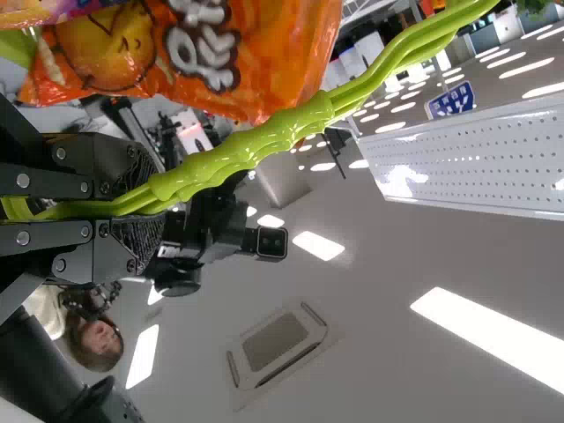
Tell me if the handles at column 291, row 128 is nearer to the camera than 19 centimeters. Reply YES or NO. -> YES
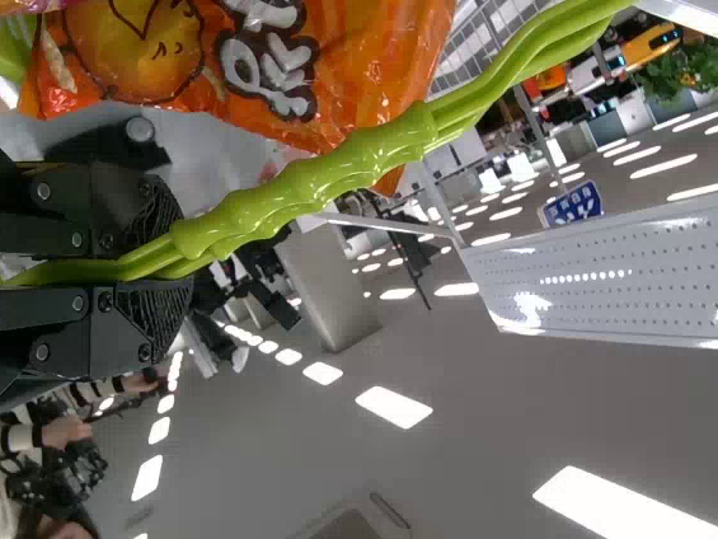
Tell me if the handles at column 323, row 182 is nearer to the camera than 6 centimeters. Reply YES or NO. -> NO
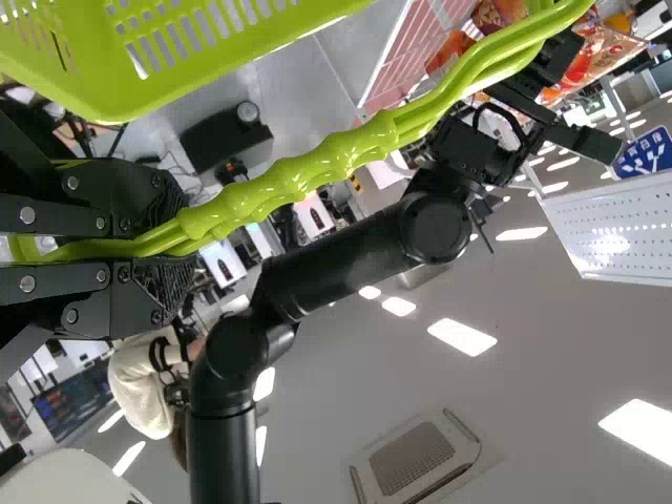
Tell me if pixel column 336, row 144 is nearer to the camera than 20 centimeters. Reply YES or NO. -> YES
